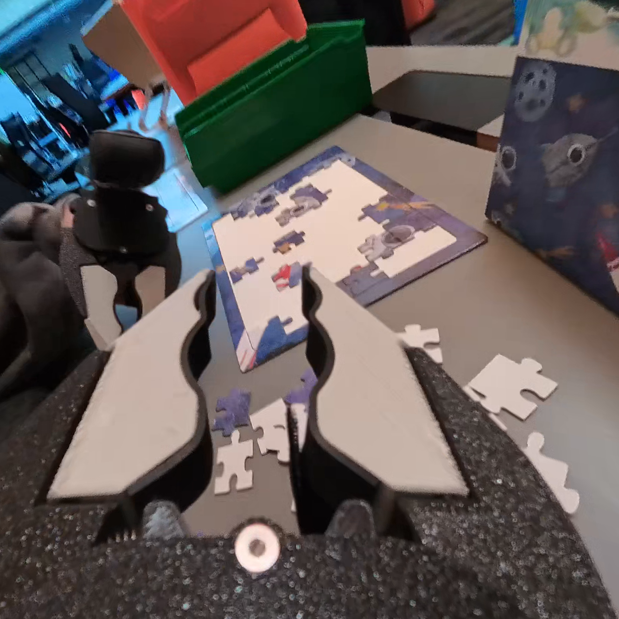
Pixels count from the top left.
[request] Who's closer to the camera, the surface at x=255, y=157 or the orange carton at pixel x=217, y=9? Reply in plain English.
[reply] That would be the surface at x=255, y=157.
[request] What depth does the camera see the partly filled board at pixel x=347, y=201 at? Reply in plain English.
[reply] Looks like 0.413 meters.
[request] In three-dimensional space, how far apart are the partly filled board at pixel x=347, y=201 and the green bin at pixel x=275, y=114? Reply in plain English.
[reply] It's about 0.208 meters.
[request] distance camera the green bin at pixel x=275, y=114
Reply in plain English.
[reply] Somewhere near 0.518 meters.
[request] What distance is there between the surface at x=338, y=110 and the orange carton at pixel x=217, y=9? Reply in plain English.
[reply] Straight line: 0.341 meters.
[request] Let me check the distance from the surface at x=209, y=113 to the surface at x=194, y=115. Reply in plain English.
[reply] roughly 0.028 meters
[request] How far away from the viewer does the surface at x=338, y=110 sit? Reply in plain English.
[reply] Estimated at 0.555 meters.
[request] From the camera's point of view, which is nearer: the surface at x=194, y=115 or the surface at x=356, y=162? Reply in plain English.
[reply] Looks like the surface at x=356, y=162.
